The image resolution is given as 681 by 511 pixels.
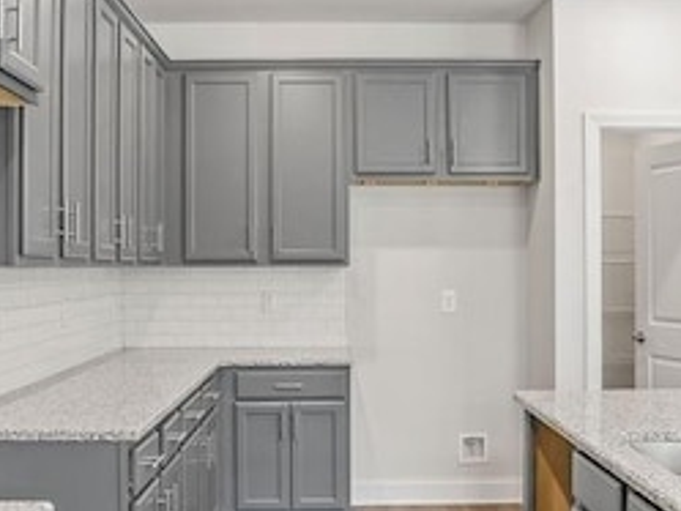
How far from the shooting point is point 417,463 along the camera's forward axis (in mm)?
5203

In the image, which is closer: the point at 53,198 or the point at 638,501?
the point at 638,501

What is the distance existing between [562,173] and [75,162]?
238cm

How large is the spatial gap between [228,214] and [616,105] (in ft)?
6.73

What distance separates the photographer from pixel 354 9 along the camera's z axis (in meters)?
4.89

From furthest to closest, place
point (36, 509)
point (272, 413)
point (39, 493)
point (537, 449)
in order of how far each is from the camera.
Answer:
point (272, 413) → point (537, 449) → point (39, 493) → point (36, 509)

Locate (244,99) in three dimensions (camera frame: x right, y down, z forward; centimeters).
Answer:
(-50, -82, 488)

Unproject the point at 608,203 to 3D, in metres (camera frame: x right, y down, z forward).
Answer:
(1.90, -0.37, 6.48)

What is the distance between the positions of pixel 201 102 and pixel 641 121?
224cm

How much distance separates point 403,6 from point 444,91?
19.1 inches

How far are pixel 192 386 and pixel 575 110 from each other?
91.2 inches

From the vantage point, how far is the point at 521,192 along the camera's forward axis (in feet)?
17.0

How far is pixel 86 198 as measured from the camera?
134 inches

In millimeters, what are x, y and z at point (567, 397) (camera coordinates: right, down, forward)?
(797, 498, 3208)

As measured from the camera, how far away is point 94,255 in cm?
351

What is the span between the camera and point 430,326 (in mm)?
5193

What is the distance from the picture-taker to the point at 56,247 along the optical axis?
3.06m

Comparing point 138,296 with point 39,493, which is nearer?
point 39,493

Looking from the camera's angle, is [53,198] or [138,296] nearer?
[53,198]

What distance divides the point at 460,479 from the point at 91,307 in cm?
224

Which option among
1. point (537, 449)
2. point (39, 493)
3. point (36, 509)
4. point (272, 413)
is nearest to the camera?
point (36, 509)

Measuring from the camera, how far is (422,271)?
204 inches

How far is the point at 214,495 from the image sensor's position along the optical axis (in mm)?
4385
